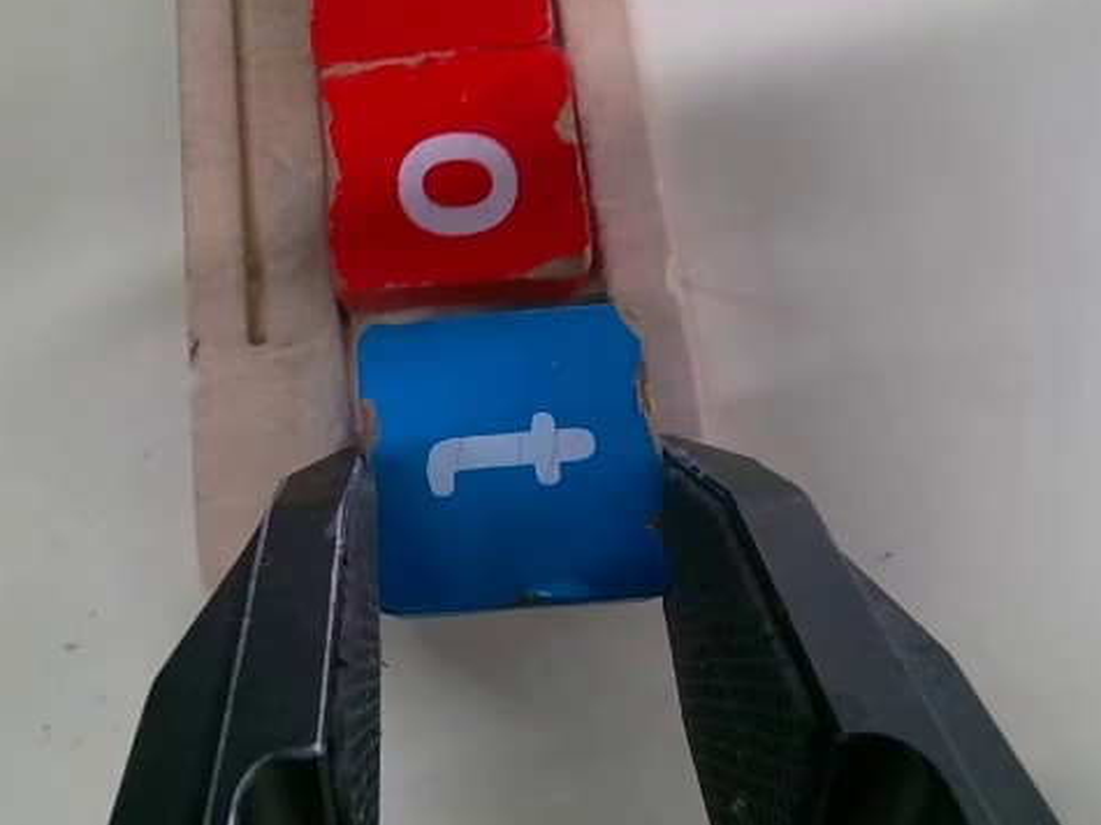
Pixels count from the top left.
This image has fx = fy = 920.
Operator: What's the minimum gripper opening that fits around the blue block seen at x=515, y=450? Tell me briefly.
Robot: About 2.9 centimeters.
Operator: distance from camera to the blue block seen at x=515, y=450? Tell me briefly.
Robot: Around 9.5 centimeters.
